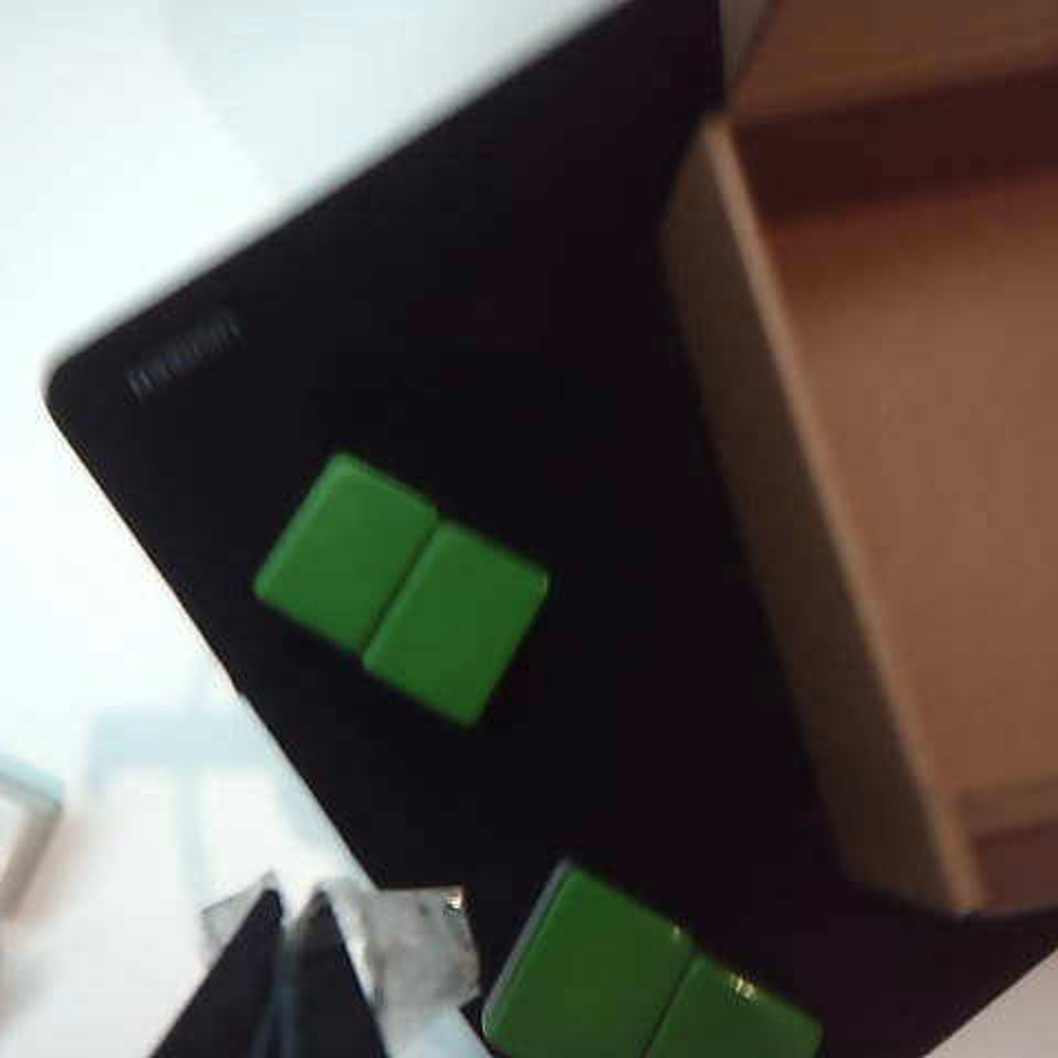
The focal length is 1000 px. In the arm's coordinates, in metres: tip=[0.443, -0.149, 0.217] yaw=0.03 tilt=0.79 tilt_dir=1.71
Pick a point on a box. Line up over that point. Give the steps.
Box: pixel (871, 221)
Where the gripper would land: (419, 864)
Offset right in the picture ≈ 0.129 m
Offset up in the picture ≈ 0.180 m
Picture right, in the arm's axes = (cos(yaw), sin(yaw)) = (cos(0.03), sin(0.03)) = (1.000, 0.030)
Picture up, in the arm's axes = (-sin(yaw), cos(yaw)) = (-0.030, 1.000)
Move = offset right × picture right + offset up × picture up = 0.129 × (1.000, 0.030) + 0.180 × (-0.030, 1.000) = (0.124, 0.184) m
Goal = tip + move = (0.443, -0.149) + (0.124, 0.184) = (0.567, 0.035) m
Distance to move = √(0.124² + 0.184²) = 0.222 m
Lined up before moving (within 0.02 m)? 0.222 ≥ 0.02, so no
